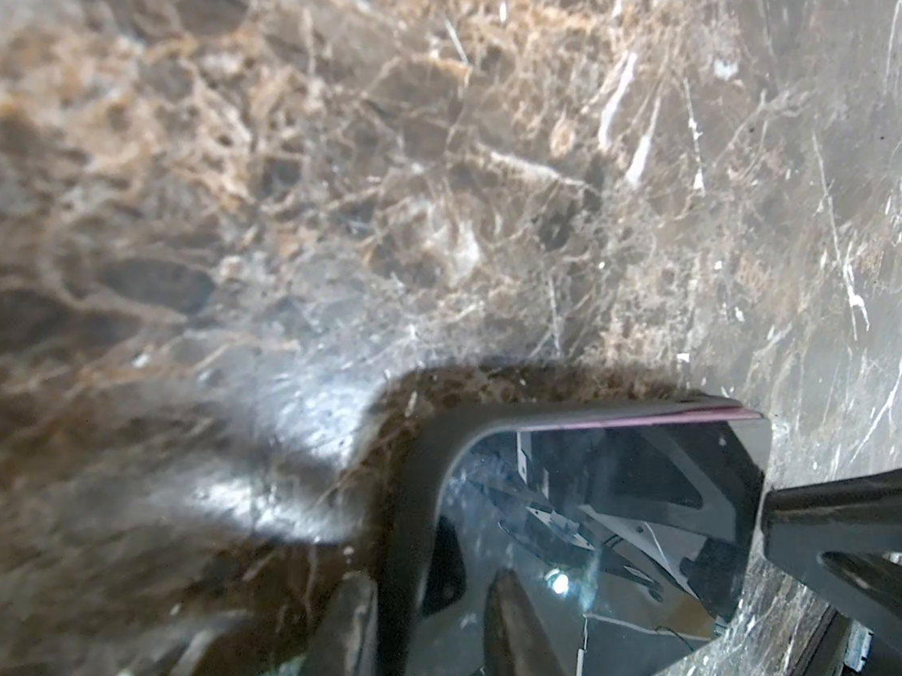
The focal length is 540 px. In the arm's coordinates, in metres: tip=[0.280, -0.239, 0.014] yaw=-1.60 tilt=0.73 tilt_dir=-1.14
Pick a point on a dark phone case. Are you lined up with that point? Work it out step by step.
Dark phone case: pixel (417, 483)
Where the gripper would land, going straight down: (422, 610)
Gap right in the picture ≈ 0.003 m
Gap up in the picture ≈ 0.019 m
Picture right, in the arm's axes = (cos(yaw), sin(yaw)) = (cos(-1.60), sin(-1.60)) = (-0.029, -1.000)
Picture up, in the arm's axes = (-sin(yaw), cos(yaw)) = (1.000, -0.029)
Move = gap right × picture right + gap up × picture up = 0.003 × (-0.029, -1.000) + 0.019 × (1.000, -0.029) = (0.019, -0.004) m
Goal = tip + move = (0.280, -0.239) + (0.019, -0.004) = (0.299, -0.243) m
Distance to move = √(0.019² + (-0.004)²) = 0.019 m
Lined up (within 0.02 m)? 0.019 < 0.02, so yes
